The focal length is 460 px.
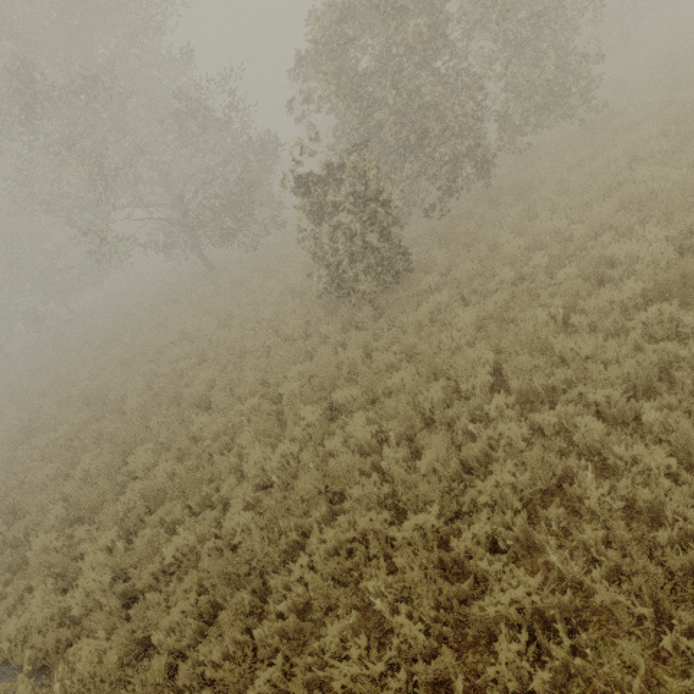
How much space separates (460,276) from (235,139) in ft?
46.8

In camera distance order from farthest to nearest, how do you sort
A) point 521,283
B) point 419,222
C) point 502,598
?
point 419,222
point 521,283
point 502,598

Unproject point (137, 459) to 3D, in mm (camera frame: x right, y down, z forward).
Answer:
(-4433, 2403, 9425)

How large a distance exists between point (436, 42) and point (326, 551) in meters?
12.9

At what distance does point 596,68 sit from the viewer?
24007 mm

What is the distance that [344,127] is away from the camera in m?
15.7

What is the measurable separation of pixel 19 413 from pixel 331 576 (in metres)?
19.1

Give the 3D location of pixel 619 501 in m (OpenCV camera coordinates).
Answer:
(2.67, 1.53, 4.52)

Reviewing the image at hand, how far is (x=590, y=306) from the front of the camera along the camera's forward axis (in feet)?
24.8

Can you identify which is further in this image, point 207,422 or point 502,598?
point 207,422

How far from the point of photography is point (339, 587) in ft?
17.6

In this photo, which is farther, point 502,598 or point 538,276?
point 538,276

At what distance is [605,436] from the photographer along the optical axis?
5510mm

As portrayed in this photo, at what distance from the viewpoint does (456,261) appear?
436 inches

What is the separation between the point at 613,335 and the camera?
6959 mm

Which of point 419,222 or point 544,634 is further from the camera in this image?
point 419,222

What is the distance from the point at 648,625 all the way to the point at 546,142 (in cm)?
1705

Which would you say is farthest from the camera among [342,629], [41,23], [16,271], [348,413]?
[16,271]

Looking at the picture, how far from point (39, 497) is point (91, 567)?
4.22 meters

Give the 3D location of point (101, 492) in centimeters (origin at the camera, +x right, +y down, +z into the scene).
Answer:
(-531, 317, 954)

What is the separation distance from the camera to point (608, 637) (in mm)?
3833

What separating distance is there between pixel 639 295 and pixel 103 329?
26365 mm
